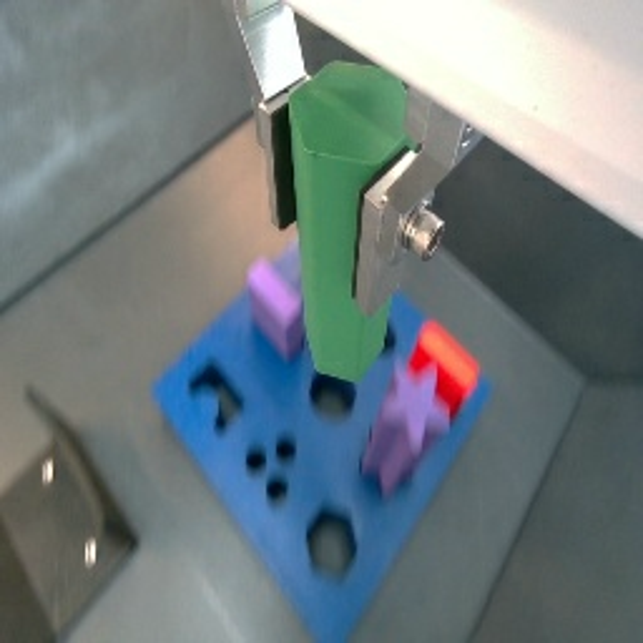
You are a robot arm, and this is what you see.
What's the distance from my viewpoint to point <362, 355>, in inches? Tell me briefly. Along the camera's viewing axis, point <362, 355> is 6.9in out.
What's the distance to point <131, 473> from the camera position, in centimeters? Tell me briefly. The depth of point <131, 473> is 37.9cm.
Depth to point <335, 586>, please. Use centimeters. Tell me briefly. The estimated depth of point <335, 586> from the camera is 30.3cm.
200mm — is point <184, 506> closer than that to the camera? no
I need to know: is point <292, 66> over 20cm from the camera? no
